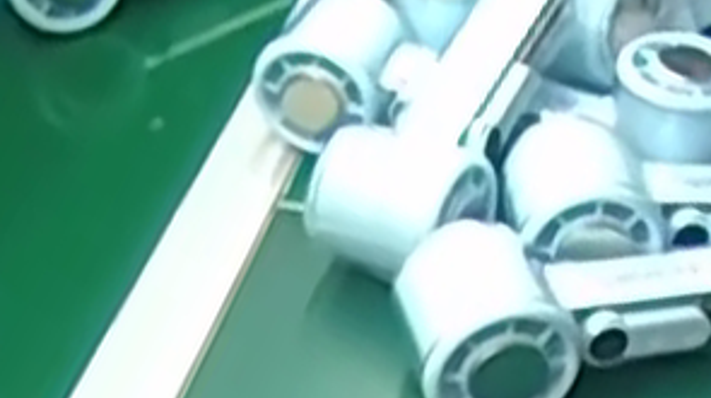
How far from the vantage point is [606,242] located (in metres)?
0.610

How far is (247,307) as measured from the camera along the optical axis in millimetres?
636

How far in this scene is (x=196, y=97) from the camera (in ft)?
2.978

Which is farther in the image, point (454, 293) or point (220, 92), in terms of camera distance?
point (220, 92)

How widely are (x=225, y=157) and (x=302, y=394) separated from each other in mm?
166

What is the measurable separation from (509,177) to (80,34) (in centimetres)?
30.6

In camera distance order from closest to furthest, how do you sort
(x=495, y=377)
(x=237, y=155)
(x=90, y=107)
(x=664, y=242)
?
(x=495, y=377), (x=664, y=242), (x=237, y=155), (x=90, y=107)

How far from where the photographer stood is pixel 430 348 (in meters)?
0.573

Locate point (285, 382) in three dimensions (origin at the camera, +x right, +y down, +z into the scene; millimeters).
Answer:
(-26, 68, 600)

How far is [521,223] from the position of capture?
635 millimetres

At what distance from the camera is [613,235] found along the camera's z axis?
0.607 metres

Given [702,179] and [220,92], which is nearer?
[702,179]

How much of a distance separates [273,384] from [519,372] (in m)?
0.096

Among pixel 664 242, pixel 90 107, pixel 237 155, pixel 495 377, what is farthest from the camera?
pixel 90 107

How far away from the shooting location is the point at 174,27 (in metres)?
0.882

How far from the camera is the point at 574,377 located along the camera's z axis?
56.9 centimetres

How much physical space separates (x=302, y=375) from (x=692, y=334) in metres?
0.148

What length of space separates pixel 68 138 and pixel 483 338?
1.285 feet

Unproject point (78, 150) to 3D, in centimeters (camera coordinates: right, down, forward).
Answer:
(-14.8, -2.6, 88.4)

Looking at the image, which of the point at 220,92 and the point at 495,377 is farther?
the point at 220,92

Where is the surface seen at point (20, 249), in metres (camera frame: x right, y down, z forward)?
(-0.179, 0.028, 0.886)

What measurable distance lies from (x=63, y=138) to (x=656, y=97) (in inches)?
14.25

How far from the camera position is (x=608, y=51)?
0.708 metres
